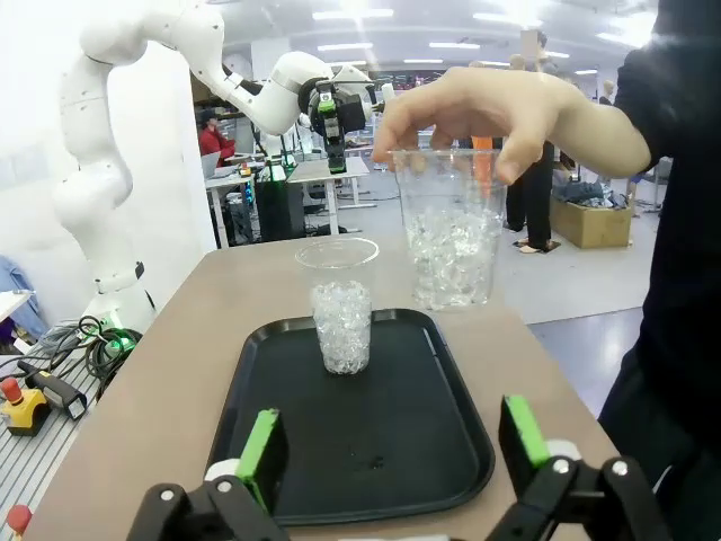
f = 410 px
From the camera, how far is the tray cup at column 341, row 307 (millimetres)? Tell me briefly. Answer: Around 434 millimeters.
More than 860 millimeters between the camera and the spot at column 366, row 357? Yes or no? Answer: no
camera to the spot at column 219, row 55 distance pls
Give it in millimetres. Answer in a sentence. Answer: That's 691 millimeters.
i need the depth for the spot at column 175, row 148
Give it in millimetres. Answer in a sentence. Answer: The depth is 1697 millimeters.
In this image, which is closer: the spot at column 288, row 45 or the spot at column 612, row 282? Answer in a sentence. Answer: The nearer one is the spot at column 612, row 282.
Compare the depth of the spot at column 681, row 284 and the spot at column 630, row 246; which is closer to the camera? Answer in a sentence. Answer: That would be the spot at column 681, row 284.
